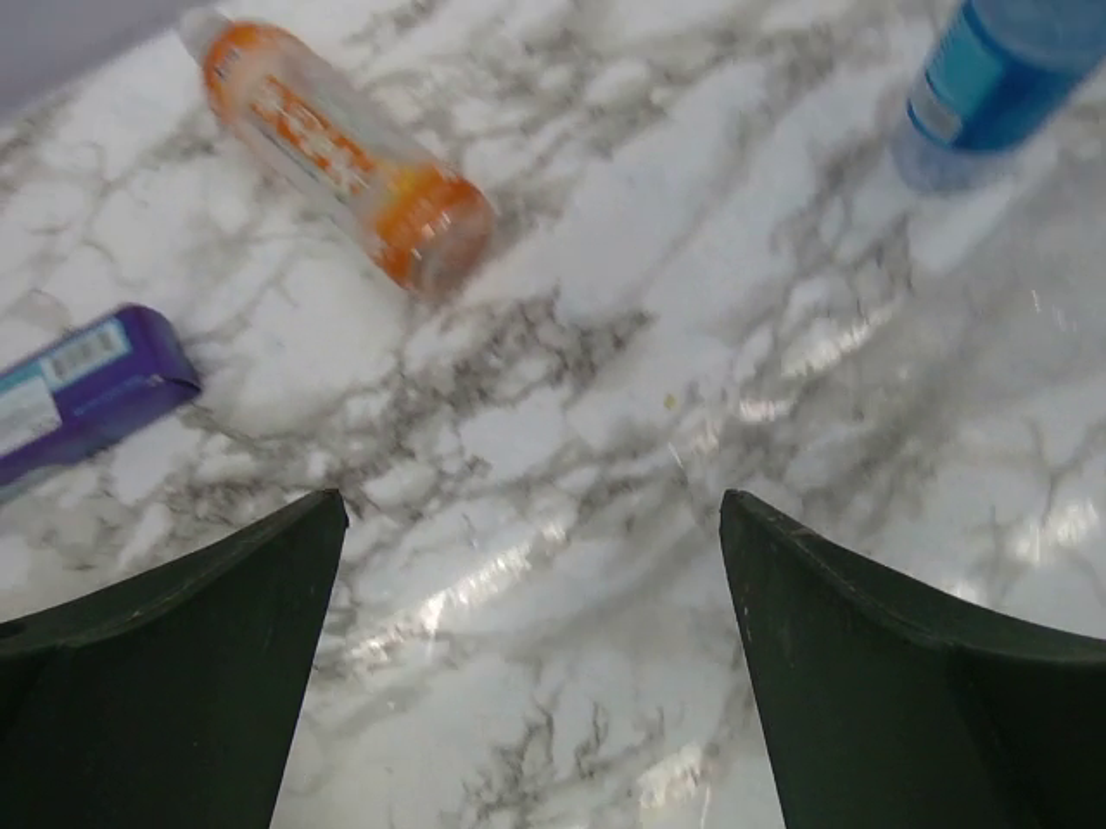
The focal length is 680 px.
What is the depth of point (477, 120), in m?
0.403
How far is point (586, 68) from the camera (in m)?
0.404
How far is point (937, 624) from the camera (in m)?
0.076
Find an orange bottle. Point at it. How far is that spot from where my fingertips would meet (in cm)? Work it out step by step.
Where the fingertips would meet: pixel (528, 508), depth ≈ 14.9 cm
Orange bottle: pixel (337, 156), depth ≈ 33.6 cm
Forward = object depth − fingertip depth = 33.6 − 14.9 = 18.7 cm
Right of the fingertips ≈ -10.4 cm
Down from the fingertips ≈ -15.2 cm
Straight-line distance = √(forward² + right² + down²) = √(18.7² + (-10.4)² + (-15.2)²) = 26.2 cm
